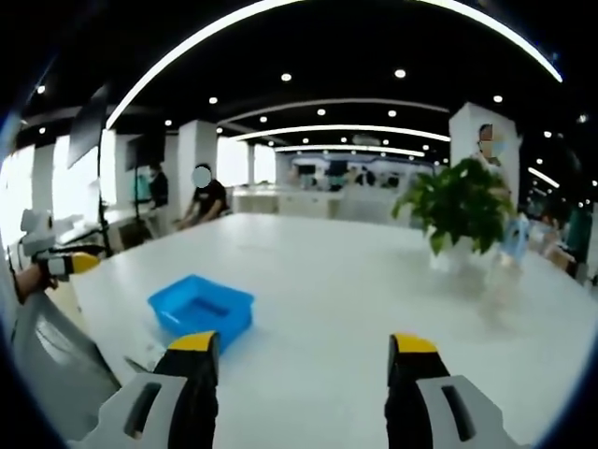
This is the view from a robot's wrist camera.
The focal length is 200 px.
what depth is the container @ (201,310) at
(Unit: m)
Roughly 0.33 m.
Range to pixel (247,128) (m)?
Looks like 4.52 m.
I need the actual distance from pixel (156,222) to the container @ (201,310), not the on-screen one. (Unit: m)
Close to 2.13 m.
Depth to pixel (156,222), please. (Unit: m)
Estimated at 1.82 m.
